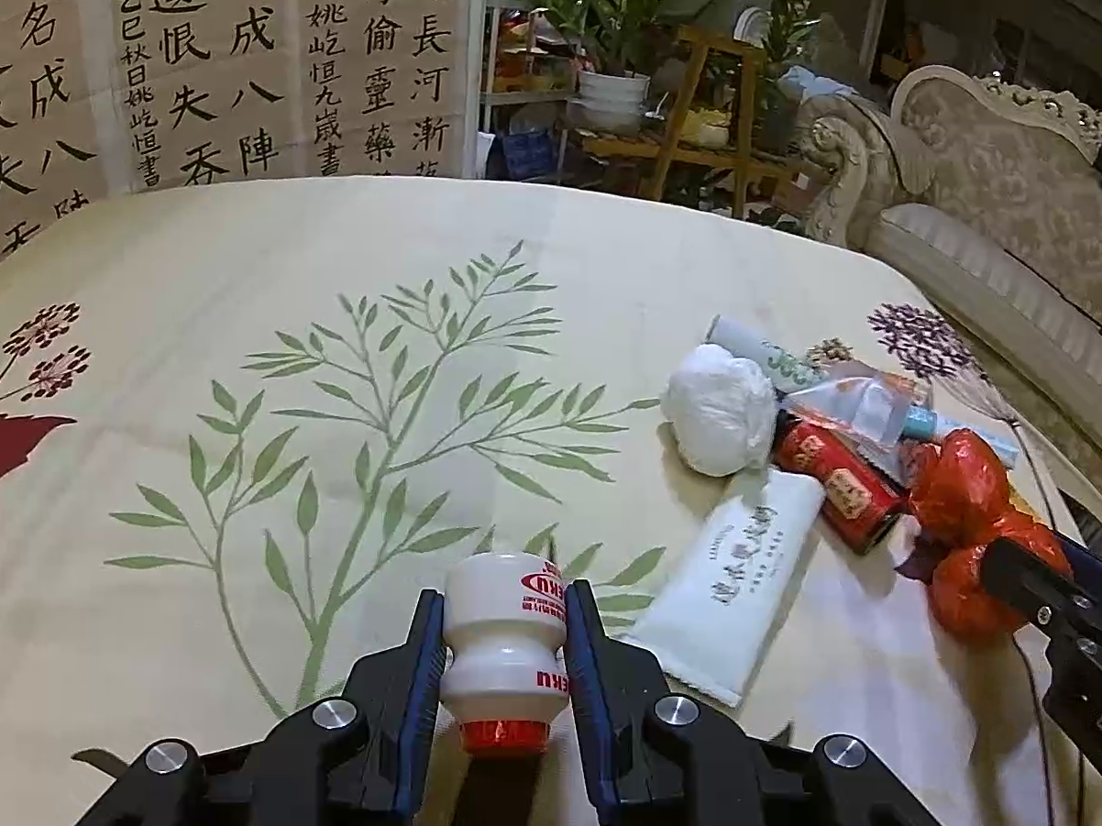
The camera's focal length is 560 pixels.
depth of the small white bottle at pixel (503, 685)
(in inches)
3.9 in.
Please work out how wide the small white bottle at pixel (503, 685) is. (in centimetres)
2.0 cm.
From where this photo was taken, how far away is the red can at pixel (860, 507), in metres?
0.167 m.
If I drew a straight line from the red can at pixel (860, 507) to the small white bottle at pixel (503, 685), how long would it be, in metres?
0.144 m.
